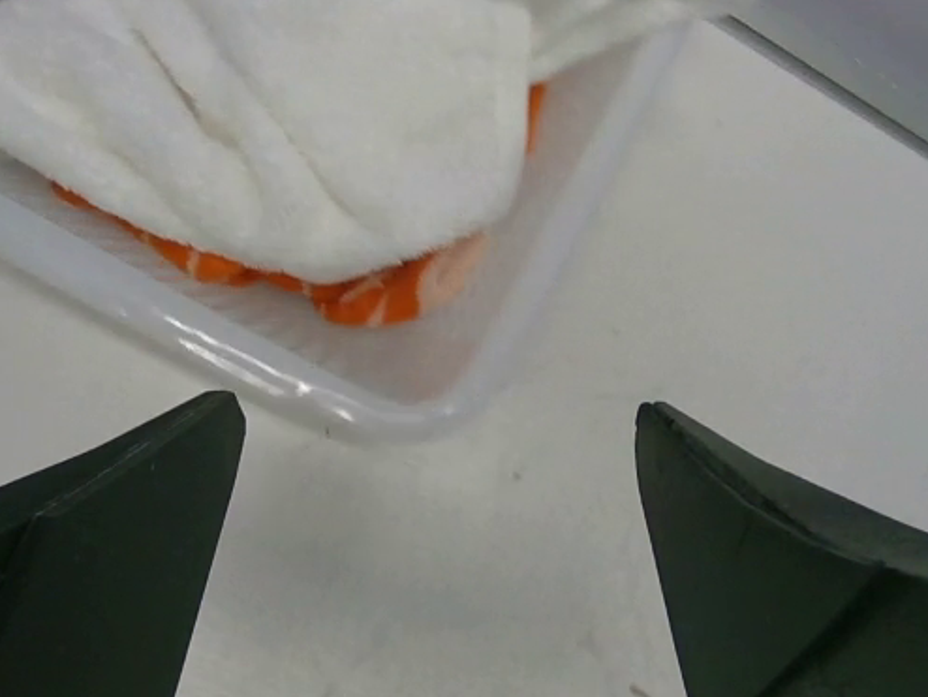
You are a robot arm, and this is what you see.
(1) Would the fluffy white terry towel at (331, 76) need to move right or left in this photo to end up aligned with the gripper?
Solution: Right
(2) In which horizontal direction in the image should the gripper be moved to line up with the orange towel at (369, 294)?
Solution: Left
